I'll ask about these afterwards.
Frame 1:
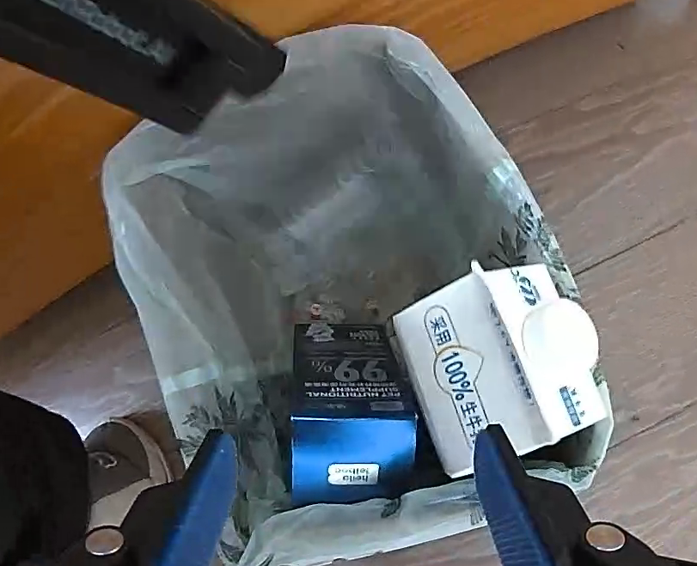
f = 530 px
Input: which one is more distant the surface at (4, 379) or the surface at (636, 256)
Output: The surface at (4, 379).
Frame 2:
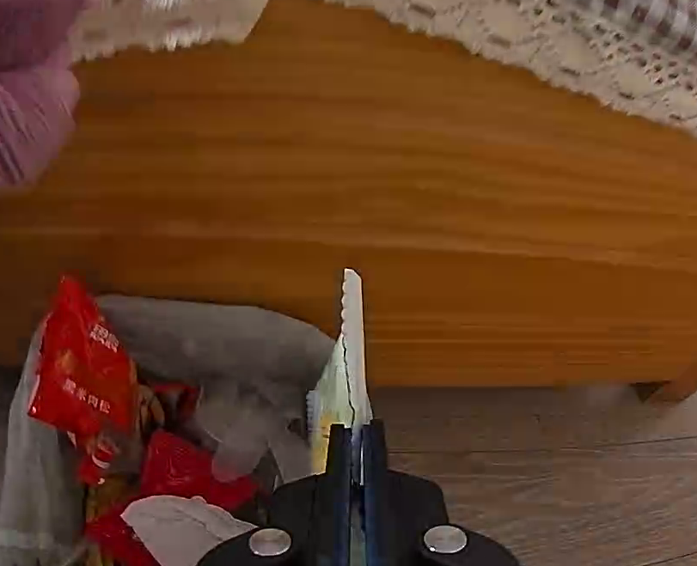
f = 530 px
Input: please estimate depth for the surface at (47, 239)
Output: ~273 mm.
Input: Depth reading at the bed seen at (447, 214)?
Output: ~275 mm.
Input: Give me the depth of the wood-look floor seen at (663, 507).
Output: ~473 mm.
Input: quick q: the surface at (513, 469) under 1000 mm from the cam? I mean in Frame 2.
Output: Yes.
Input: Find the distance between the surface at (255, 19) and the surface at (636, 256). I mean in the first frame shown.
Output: ~345 mm.
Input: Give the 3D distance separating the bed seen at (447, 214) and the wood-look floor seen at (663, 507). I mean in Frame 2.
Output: ~453 mm.
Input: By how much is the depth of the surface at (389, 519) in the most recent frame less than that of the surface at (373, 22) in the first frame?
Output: 225 mm.
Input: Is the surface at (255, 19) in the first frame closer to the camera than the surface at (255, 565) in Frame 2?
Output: No.
